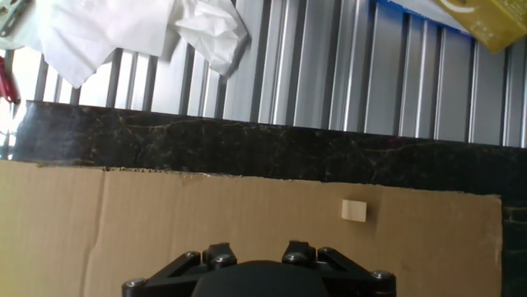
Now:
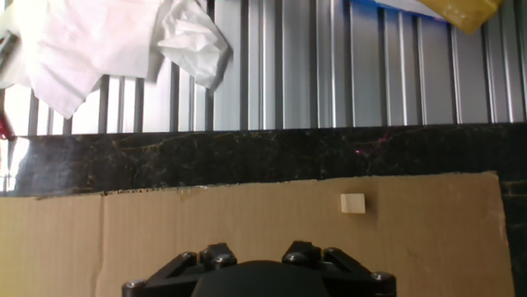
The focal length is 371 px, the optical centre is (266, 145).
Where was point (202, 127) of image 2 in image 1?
[211, 114]
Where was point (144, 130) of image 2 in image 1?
[153, 110]
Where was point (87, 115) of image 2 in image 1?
[96, 87]
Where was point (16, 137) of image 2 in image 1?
[22, 100]
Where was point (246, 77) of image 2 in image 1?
[262, 68]
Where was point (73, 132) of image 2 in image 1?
[80, 102]
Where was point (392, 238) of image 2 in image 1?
[388, 248]
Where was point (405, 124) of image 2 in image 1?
[416, 136]
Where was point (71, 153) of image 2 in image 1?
[76, 124]
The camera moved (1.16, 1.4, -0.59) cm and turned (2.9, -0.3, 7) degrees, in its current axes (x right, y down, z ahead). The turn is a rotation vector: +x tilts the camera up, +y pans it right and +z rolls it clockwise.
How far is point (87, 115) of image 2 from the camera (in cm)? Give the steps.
Match in image 1: (96, 87)
Lens distortion: small
With the camera's turn undone = (96, 87) rotated by (-2.9, 0.3, -7) degrees = (95, 127)
Disparity in y = 127 - 115 = 12 px
Pixels from centre = 127 - 145 = -18 px
Depth = (focal length × move down - pixels from centre × move ahead) / disparity = (371 × 1.4 - (-18) × (-0.59)) / 12 = (519.4 - 10.62) / 12 = 508.78 / 12 = 42.4 cm
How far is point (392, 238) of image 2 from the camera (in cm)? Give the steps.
Match in image 1: (388, 248)
Lens distortion: small
With the camera's turn undone = (388, 248) rotated by (-2.9, 0.3, -7) degrees = (405, 253)
Disparity in y = 253 - 238 = 15 px
Pixels from centre = 253 - 145 = 108 px
Depth = (focal length × move down - pixels from centre × move ahead) / disparity = (371 × 1.4 - 108 × (-0.59)) / 15 = (519.4 - (-63.72)) / 15 = 583.12 / 15 = 38.9 cm
